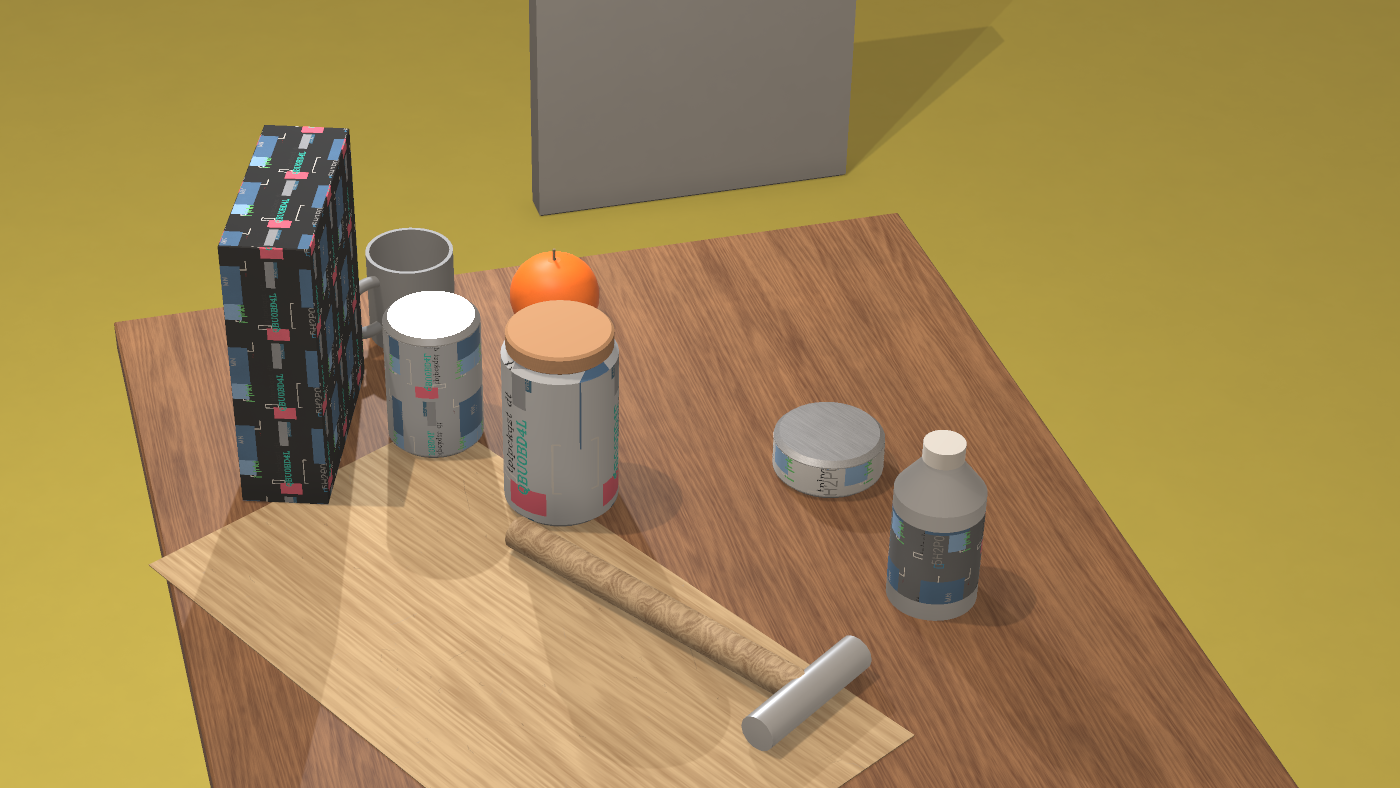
Q: Please report the distance between the lens and the bottle at (936, 532). Tell me briefly.
A: Depth: 1.8 meters.
Q: Does the hammer at (704, 635) sit beyond the 0.8 meters mark from the camera? Reply YES or NO.
A: YES.
Q: what is distance of the can at (433, 373) to the camera
Tell me briefly.
A: Depth: 2.0 meters.
